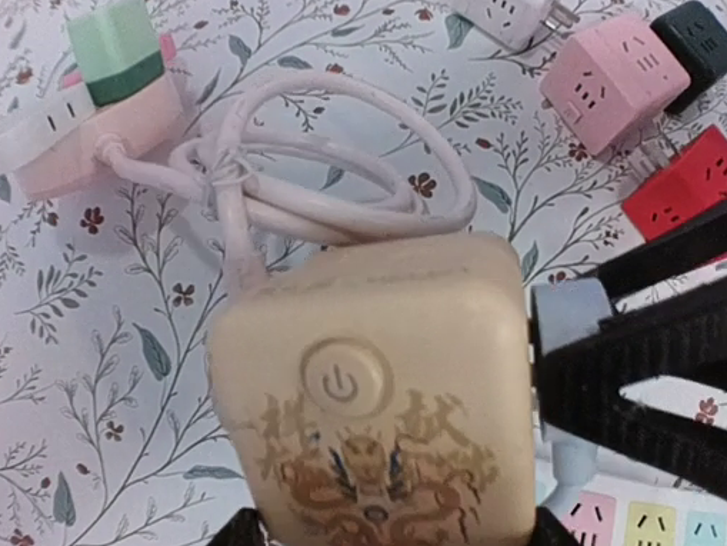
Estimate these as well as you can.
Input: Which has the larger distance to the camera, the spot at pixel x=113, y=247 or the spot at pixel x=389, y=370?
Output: The spot at pixel x=113, y=247.
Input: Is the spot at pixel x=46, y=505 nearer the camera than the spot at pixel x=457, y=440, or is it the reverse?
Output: The spot at pixel x=457, y=440.
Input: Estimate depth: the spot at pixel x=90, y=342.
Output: 24.9 cm.
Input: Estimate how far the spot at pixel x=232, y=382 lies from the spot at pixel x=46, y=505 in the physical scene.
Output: 25.0 cm.
